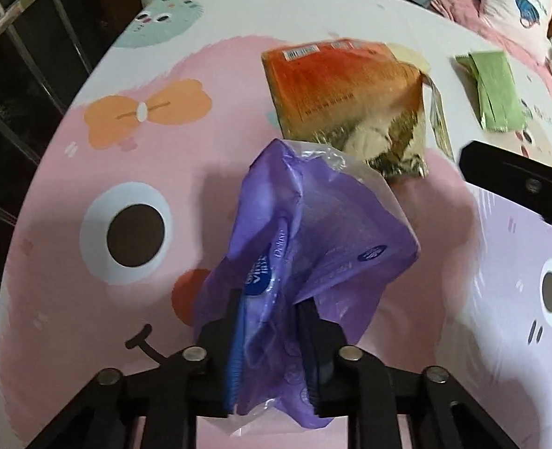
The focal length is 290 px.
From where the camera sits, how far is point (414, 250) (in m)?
0.111

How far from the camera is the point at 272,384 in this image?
0.106m

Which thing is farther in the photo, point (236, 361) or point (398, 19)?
point (398, 19)

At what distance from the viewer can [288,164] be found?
12.4 centimetres

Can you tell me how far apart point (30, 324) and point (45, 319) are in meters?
0.017

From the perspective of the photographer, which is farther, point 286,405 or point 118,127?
point 118,127

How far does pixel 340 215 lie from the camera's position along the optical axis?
0.122 m

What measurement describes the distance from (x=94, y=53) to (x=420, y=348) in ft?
2.481

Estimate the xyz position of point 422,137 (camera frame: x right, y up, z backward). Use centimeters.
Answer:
(10.0, 5.9, -17.1)

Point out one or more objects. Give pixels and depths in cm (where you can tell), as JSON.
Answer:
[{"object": "cartoon-printed table cover", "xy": [108, 330], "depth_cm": 14.7}, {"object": "crumpled purple plastic wrapper", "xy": [318, 236], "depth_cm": 12.0}, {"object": "pillow", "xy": [518, 10]}]

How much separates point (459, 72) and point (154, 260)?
0.372m

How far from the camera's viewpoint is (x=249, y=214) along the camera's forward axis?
129mm

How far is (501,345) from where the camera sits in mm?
158

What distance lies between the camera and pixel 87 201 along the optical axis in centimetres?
17.4

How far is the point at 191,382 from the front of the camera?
0.220 feet

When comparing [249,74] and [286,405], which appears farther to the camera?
[249,74]

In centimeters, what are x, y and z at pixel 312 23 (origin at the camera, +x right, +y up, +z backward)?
(4.2, 22.3, -26.1)

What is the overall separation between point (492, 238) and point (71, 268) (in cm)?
31.7
